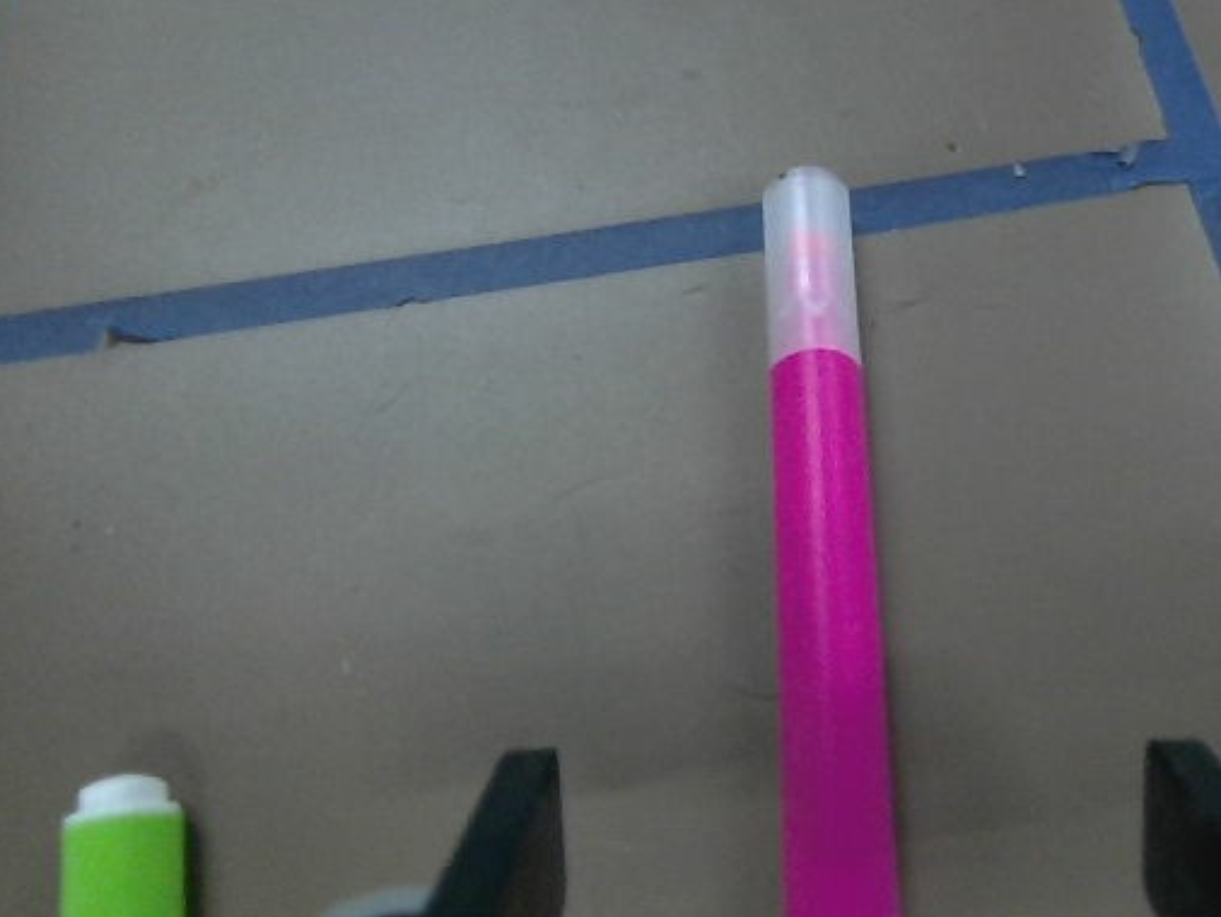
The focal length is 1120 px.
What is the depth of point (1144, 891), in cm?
16.0
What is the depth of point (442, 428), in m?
0.19
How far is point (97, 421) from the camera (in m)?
0.20
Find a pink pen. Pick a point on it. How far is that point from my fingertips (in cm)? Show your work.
Where the fingertips would meet: at (847, 787), depth: about 16.0 cm
Pink pen: at (838, 792), depth: about 15.7 cm
Forward = object depth - fingertip depth = 15.7 - 16.0 = -0.3 cm
Right of the fingertips: about -0.1 cm
Down from the fingertips: about 0.0 cm
Distance = sqrt(forward^2 + right^2 + down^2) = sqrt((-0.3)^2 + (-0.1)^2 + 0.0^2) = 0.3 cm
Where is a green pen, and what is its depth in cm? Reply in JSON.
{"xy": [124, 836], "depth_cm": 15.7}
